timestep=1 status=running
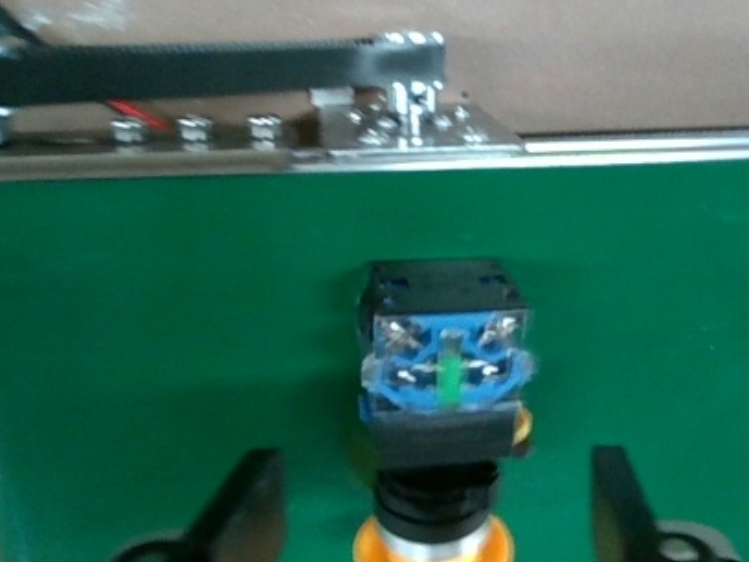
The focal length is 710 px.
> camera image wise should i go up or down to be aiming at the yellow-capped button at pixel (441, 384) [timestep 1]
I'd say up.
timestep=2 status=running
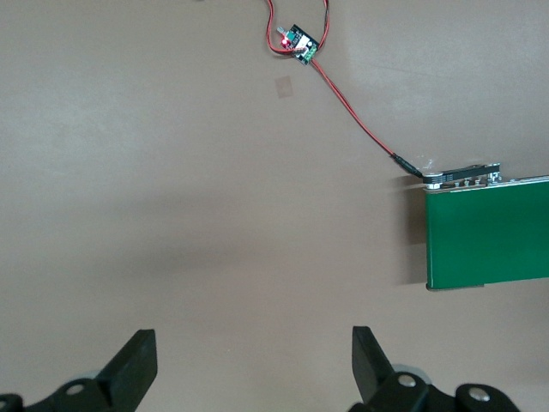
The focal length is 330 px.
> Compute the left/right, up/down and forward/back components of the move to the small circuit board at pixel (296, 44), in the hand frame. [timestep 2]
Approximately 38 millimetres to the right, 276 millimetres up and 346 millimetres forward.
